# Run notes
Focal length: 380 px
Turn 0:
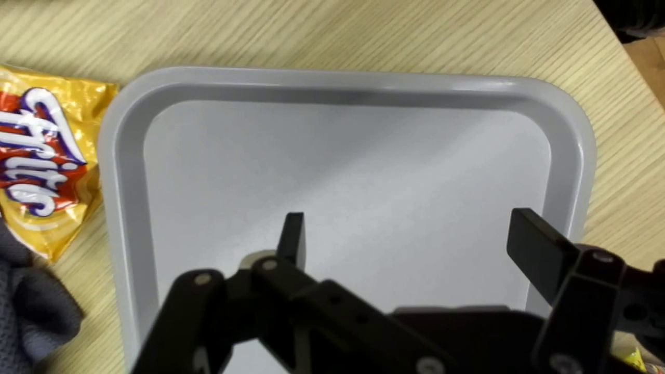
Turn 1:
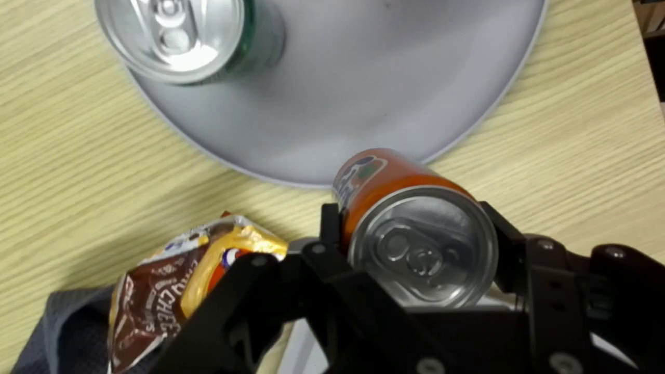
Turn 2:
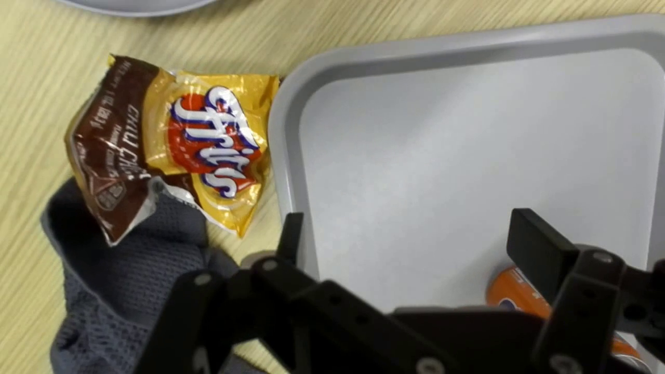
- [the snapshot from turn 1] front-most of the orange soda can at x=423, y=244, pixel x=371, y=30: the orange soda can at x=423, y=244
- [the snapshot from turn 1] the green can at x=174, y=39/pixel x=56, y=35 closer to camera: the green can at x=174, y=39
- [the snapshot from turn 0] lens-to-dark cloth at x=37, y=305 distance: 0.258 m
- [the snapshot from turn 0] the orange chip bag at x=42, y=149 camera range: 0.223 m
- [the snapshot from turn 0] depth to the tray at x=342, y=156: 0.252 m
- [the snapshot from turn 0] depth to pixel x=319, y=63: 0.237 m
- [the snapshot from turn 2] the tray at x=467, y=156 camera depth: 0.286 m
